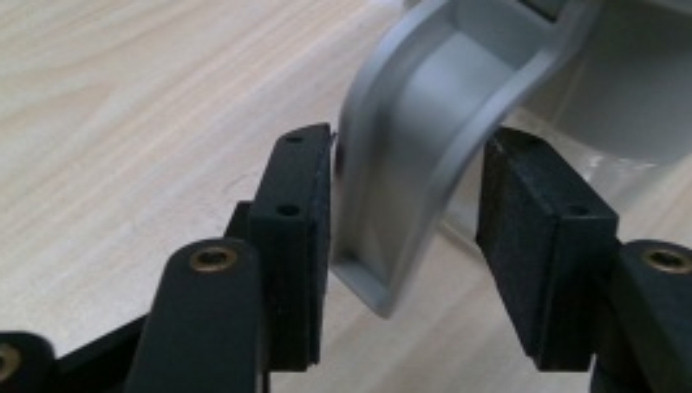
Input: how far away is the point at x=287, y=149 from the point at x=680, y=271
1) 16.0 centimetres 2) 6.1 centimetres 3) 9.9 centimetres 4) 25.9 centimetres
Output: 2
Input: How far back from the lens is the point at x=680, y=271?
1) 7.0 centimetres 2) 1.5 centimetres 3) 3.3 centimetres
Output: 1
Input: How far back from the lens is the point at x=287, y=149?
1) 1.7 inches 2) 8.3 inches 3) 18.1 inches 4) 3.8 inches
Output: 4
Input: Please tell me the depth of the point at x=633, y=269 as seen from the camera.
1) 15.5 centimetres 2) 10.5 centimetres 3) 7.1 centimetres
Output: 3
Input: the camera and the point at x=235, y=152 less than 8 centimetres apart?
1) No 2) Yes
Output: 1
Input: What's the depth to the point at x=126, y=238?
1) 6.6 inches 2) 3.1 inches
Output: 1
